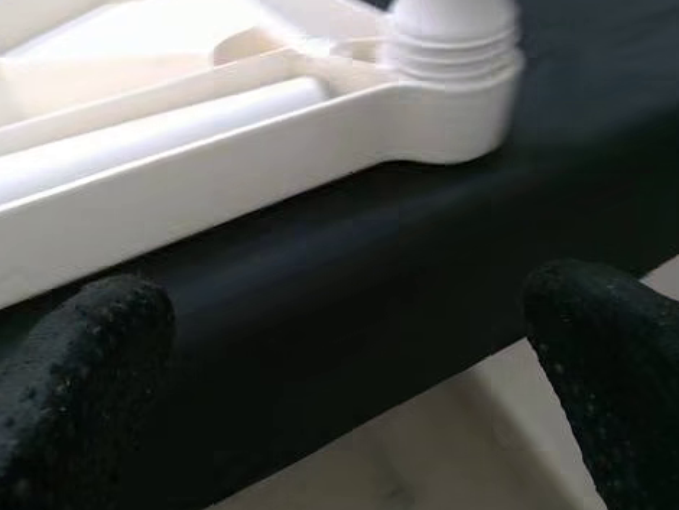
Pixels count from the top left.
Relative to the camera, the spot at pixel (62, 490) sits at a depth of 6.3 cm.
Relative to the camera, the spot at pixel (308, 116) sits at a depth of 19.5 cm.
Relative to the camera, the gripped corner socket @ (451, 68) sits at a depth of 20.7 cm.
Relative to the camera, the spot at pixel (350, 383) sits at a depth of 22.1 cm.
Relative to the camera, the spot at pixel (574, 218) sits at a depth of 23.7 cm.
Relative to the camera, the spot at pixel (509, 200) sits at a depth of 21.6 cm.
